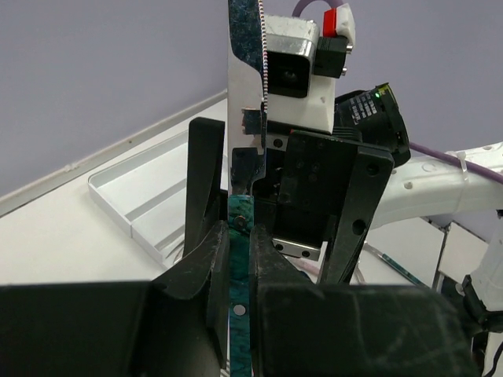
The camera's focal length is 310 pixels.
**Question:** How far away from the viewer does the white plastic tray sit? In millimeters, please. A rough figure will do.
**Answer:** 603

